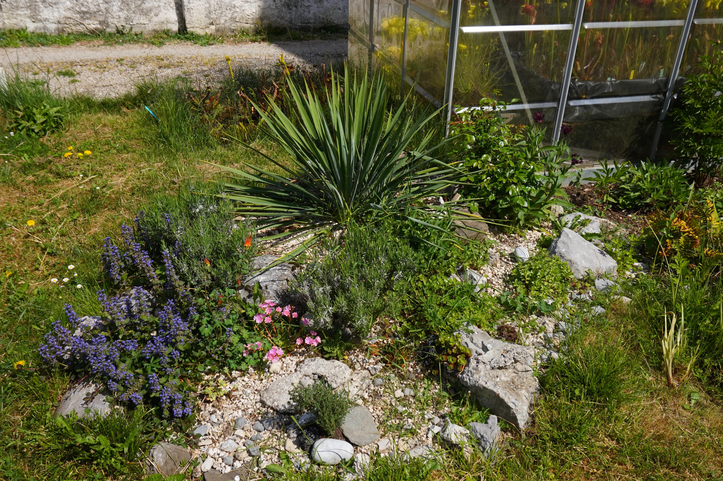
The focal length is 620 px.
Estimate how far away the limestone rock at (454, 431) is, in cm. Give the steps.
Opposite edges: (442, 428), (467, 442)
True size ≈ 7.9 cm
Size in pixels = √((467 - 442)² + (442 - 428)²) = 29 px
Distance from the camera = focal length · true size / size in pixels = 620 · 7.9 / 29 = 168.9 cm
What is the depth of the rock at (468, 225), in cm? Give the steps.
Opposite edges: (452, 225), (488, 225)
True size ≈ 14.5 cm
Size in pixels = 488 - 452 = 36 px
Distance from the camera = focal length · true size / size in pixels = 620 · 14.5 / 36 = 249.7 cm
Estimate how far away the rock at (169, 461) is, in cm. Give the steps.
Opposite edges: (148, 459), (190, 459)
True size ≈ 12.1 cm
Size in pixels = 190 - 148 = 42 px
Distance from the camera = focal length · true size / size in pixels = 620 · 12.1 / 42 = 178.6 cm
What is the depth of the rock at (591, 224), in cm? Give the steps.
Opposite edges: (563, 216), (611, 228)
True size ≈ 23.1 cm
Size in pixels = √((611 - 563)² + (228 - 216)²) = 49 px
Distance from the camera = focal length · true size / size in pixels = 620 · 23.1 / 49 = 292.3 cm
